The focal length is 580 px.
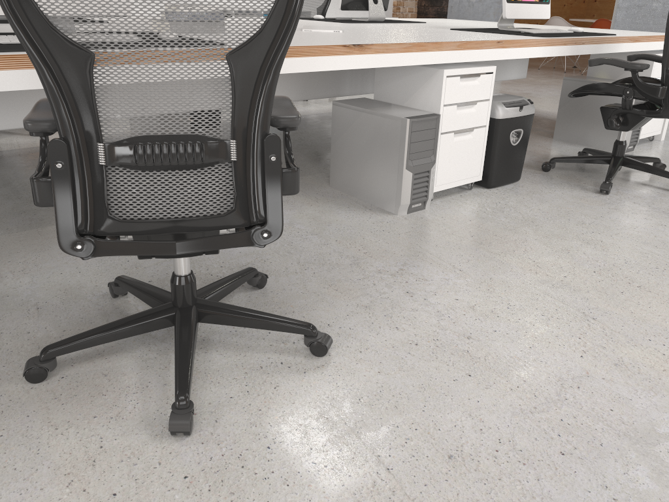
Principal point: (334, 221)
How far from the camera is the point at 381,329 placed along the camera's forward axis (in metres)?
1.77

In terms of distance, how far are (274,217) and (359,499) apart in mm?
611

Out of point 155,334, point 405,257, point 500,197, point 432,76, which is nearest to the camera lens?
point 155,334

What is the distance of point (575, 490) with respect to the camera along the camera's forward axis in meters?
1.20

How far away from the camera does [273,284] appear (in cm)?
202

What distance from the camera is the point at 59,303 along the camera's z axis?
185cm

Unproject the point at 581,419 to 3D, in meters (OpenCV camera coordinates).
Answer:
(0.60, 0.48, 1.41)

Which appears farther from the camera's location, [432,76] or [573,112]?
[573,112]

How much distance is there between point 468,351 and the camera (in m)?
1.67

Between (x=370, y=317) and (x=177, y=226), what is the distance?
80 centimetres

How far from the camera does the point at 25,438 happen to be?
129 cm

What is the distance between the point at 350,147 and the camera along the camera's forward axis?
2.87 meters

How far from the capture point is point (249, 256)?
2224 mm

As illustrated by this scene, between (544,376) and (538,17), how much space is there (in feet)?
9.27

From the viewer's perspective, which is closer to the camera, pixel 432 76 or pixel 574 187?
pixel 432 76

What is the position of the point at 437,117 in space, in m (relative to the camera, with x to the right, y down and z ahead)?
(0.47, -0.47, 2.64)

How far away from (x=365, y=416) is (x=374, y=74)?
2.55m

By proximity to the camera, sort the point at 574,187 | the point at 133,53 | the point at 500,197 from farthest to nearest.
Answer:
the point at 574,187 > the point at 500,197 > the point at 133,53

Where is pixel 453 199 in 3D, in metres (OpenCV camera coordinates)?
(0.60, -0.12, 2.95)

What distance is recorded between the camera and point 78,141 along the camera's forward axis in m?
1.20

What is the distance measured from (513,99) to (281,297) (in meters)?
1.82

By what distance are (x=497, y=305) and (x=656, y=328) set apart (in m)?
0.49

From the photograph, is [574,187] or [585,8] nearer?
[574,187]
